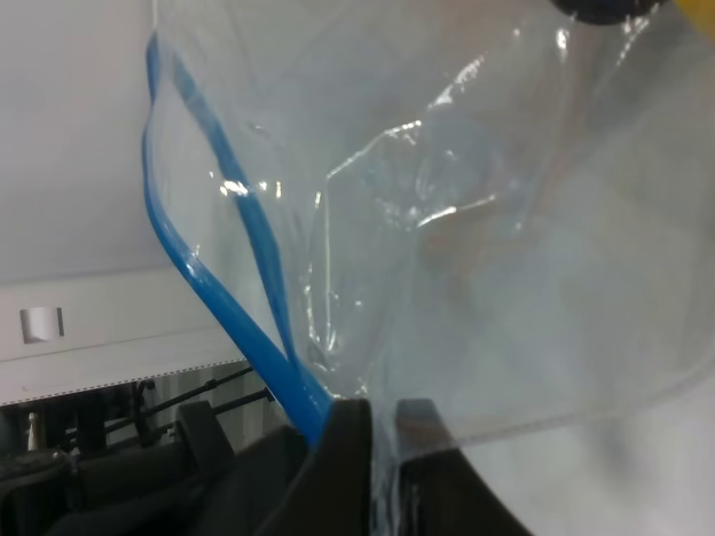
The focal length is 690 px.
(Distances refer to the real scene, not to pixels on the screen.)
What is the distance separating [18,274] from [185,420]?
0.463m

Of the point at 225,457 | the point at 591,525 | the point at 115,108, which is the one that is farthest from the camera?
the point at 115,108

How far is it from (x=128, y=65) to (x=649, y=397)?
715mm

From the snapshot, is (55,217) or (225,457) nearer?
(225,457)

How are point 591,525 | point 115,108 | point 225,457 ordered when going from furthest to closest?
point 115,108, point 225,457, point 591,525

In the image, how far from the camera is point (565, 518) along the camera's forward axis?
0.283 m

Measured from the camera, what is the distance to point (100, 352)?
1228 millimetres

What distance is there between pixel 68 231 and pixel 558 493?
0.781m

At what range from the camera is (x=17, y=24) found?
69.2cm

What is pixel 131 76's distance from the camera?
0.795m

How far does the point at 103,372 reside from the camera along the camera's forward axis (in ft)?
4.012

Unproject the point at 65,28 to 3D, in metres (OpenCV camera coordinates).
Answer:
(-0.301, -0.248, 0.722)

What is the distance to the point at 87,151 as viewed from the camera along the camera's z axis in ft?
2.725

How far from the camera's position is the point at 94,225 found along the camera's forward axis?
35.69 inches

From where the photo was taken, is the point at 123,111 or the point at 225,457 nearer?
the point at 225,457

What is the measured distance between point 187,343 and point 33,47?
65.3 cm

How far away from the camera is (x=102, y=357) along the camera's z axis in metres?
1.227

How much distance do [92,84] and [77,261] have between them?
0.882ft

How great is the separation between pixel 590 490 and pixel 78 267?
0.829m

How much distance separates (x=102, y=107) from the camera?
80.0 centimetres

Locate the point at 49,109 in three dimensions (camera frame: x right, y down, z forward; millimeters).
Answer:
(-341, -176, 773)

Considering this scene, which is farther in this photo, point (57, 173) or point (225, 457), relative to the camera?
point (57, 173)

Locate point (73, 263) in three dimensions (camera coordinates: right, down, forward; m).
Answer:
(-0.384, -0.005, 0.942)
